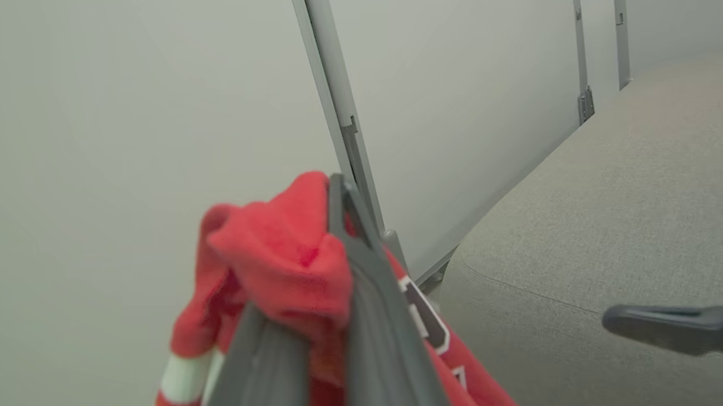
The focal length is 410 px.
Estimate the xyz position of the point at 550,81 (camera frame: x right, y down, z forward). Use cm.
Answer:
(61.1, -39.3, 130.6)

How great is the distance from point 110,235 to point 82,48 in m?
0.230

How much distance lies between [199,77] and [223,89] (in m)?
0.037

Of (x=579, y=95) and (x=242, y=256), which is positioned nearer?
(x=242, y=256)

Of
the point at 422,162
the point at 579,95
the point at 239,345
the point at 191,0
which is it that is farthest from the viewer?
the point at 579,95

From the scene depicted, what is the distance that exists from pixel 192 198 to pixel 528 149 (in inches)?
40.83

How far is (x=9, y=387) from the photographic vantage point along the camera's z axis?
445 mm

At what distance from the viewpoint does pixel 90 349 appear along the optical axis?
1.644ft

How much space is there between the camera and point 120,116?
476 millimetres

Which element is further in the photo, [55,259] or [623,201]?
[623,201]

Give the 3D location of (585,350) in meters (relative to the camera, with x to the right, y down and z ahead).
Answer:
(0.229, 0.150, 0.441)

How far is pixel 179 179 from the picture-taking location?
1.779 ft

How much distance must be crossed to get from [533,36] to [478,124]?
1.261 feet

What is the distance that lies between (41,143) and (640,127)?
88.3 cm

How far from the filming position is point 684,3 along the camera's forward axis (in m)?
1.115

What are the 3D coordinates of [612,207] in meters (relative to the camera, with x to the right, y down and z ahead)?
(0.318, 0.005, 0.533)

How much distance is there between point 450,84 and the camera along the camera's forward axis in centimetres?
93.9

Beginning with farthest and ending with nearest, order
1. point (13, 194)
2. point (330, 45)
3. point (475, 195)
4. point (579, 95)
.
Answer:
point (579, 95)
point (475, 195)
point (330, 45)
point (13, 194)

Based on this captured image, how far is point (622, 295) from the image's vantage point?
1.419ft

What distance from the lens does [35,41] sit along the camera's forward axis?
40.0 centimetres

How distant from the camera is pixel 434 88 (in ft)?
2.961

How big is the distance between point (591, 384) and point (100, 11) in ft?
2.246
